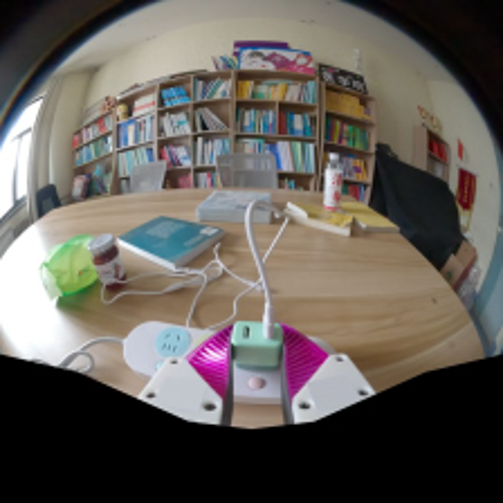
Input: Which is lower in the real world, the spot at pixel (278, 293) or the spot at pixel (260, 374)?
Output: spot at pixel (278, 293)
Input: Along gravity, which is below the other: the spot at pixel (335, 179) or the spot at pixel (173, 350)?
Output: spot at pixel (173, 350)
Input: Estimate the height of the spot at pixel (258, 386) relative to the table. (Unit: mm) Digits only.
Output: 31
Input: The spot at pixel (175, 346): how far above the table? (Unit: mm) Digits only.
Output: 31
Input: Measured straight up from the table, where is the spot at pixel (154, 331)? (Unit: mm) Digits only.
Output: 31
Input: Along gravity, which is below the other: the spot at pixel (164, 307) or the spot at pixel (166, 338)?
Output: spot at pixel (164, 307)
